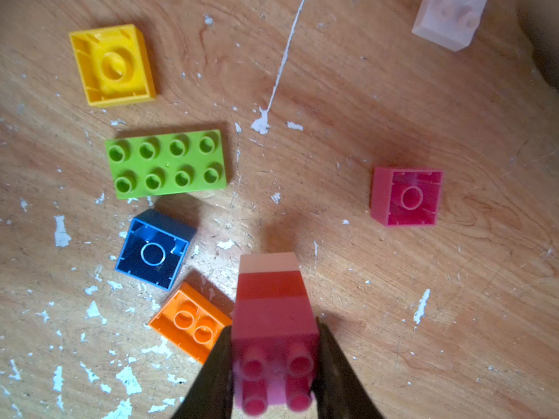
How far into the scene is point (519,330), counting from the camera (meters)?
0.20 m
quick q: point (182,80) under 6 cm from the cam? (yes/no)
No
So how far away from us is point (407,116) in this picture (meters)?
0.15 m
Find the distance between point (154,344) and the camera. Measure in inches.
7 in
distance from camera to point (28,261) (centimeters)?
15 cm
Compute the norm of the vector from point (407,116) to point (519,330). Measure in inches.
8 in
